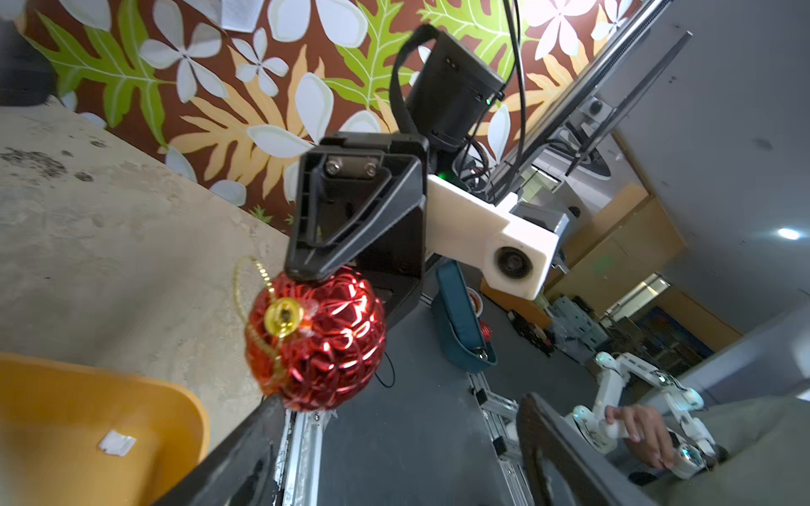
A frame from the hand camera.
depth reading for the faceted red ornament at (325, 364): 10 cm
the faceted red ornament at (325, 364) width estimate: 5 cm
